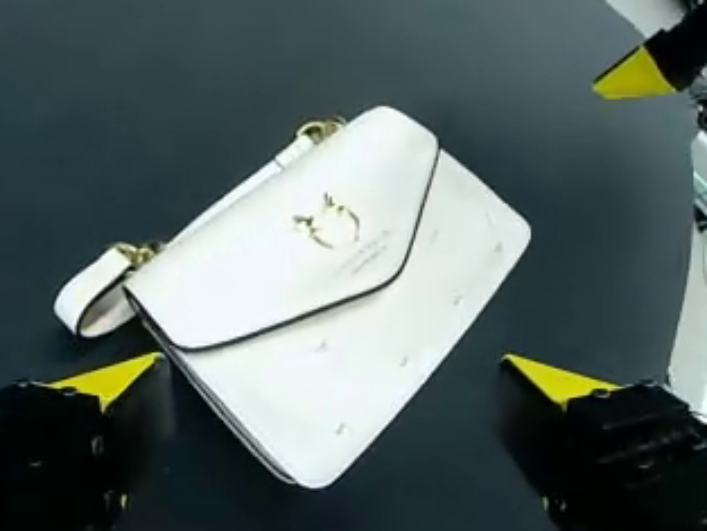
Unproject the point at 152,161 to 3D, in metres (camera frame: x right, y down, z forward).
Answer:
(-0.131, -0.065, 0.286)

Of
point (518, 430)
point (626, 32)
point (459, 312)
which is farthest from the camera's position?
point (626, 32)

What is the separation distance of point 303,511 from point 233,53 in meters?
0.33

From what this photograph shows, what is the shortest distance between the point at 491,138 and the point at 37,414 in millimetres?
390

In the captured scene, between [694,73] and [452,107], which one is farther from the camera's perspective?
[452,107]

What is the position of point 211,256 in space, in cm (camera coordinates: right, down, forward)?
(-6.8, -0.3, 22.2)

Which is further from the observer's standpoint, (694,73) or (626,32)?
(626,32)

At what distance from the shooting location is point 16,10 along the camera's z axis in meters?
0.29

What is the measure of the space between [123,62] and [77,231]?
143 millimetres

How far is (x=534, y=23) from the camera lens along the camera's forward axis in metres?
0.50

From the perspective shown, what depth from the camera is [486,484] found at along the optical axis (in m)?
0.28

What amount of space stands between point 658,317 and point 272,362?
36.4 cm

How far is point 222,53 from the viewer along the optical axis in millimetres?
336

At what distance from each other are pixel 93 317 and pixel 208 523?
127 mm

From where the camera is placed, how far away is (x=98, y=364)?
0.762ft

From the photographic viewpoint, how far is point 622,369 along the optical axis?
0.35 metres

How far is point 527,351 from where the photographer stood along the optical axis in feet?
1.06

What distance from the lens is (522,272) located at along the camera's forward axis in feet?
1.14

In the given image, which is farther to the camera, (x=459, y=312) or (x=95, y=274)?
(x=459, y=312)

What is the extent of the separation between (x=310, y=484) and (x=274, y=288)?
0.09m

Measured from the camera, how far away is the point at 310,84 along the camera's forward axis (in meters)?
0.35

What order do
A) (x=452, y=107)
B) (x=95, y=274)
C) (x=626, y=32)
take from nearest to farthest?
(x=95, y=274), (x=452, y=107), (x=626, y=32)

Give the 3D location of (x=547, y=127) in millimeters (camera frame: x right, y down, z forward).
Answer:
(190, -128, 423)
